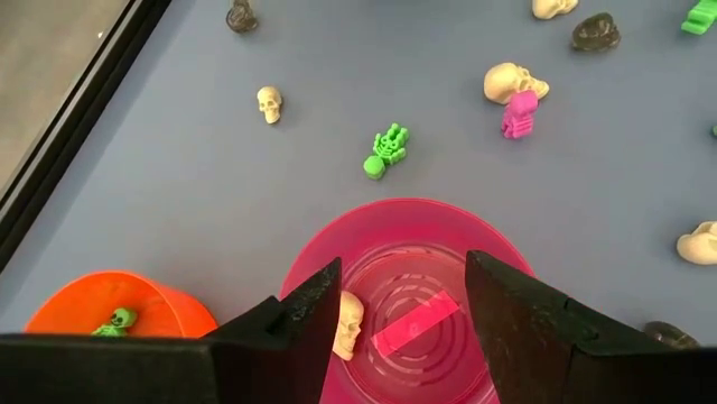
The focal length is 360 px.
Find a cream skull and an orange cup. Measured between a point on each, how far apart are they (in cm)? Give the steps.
Cream skull: pixel (509, 80), depth ≈ 19.6 cm
Orange cup: pixel (83, 302), depth ≈ 21.1 cm
Offset across the image ≈ 27.4 cm
Depth offset = 21.1 - 19.6 = 1.5 cm
Distance = √(offset across the image² + depth offset²) = √(27.4² + 1.5²) = 27.4 cm
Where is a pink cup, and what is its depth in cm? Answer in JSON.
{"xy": [401, 240], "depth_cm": 20.1}
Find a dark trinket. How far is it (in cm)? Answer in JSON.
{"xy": [596, 34], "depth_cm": 19.6}
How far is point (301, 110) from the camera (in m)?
0.246
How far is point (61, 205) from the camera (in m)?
0.278
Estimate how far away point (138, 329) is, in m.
0.232
